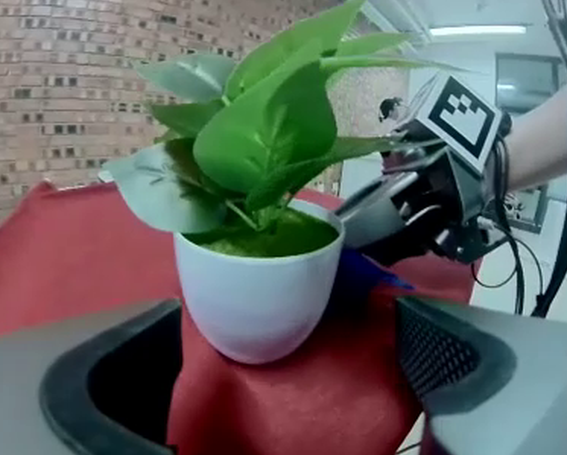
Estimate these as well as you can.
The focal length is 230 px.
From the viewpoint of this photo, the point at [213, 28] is 1183 mm away.
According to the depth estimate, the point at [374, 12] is 2054 mm from the camera.
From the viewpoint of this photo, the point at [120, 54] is 931 mm away.
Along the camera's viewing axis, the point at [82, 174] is 1067 mm out.
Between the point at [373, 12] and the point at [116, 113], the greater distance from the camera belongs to the point at [373, 12].
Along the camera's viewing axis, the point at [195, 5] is 1036 mm out.
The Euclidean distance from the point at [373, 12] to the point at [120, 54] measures 2960 mm.
